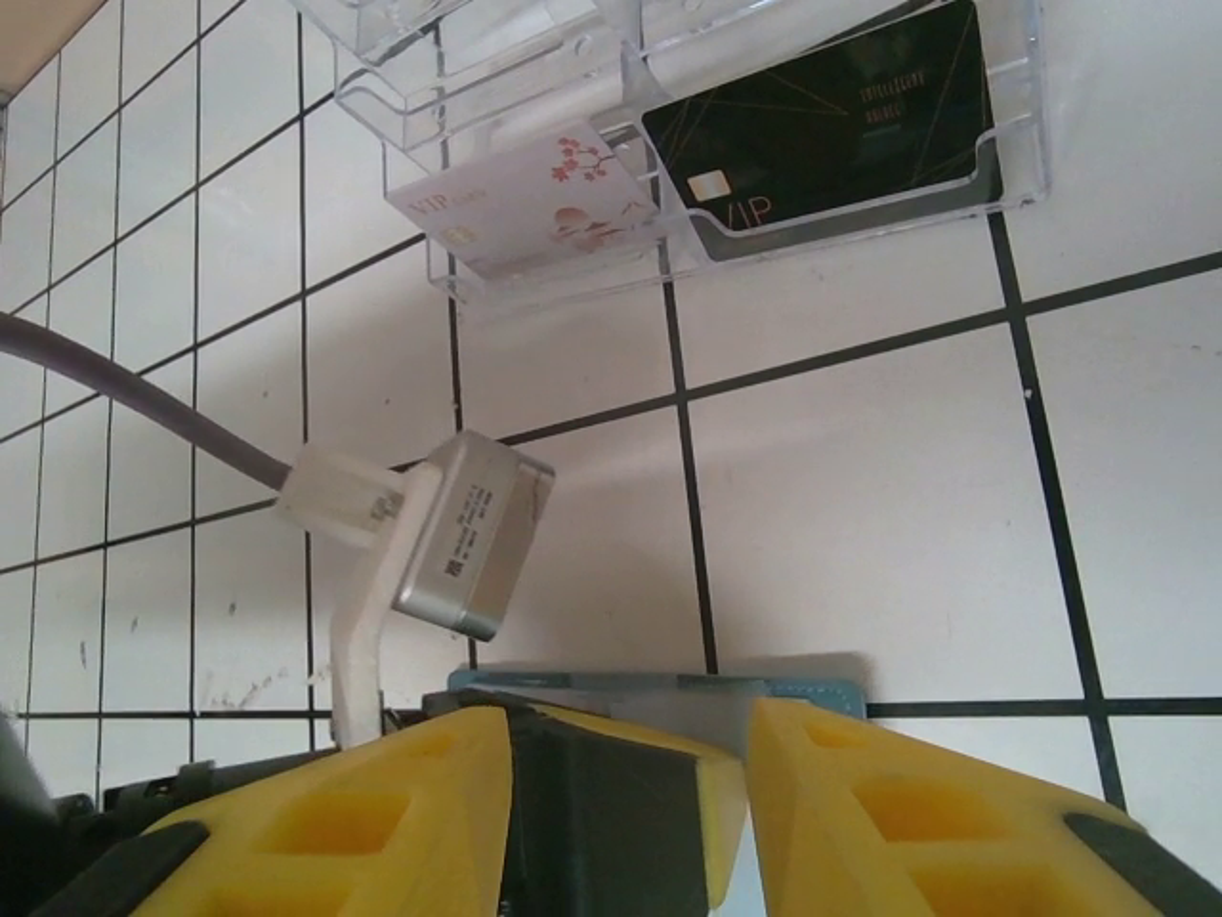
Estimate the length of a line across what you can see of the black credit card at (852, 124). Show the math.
True size ≈ 8.3 cm
Edge pixels: (667, 167), (987, 94)
Apparent size = √((987 − 667)² + (167 − 94)²) = 328 px
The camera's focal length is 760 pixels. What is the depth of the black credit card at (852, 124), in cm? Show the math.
Distance = focal length × true size ÷ apparent size = 760 × 8.3 ÷ 328 = 19.2 cm
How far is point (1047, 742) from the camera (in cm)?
18.2
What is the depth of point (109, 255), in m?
0.499
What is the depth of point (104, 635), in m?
0.447
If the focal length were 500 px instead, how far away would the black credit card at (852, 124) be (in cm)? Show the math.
Distance = focal length × true size ÷ apparent size = 500 × 8.3 ÷ 328 = 12.7 cm
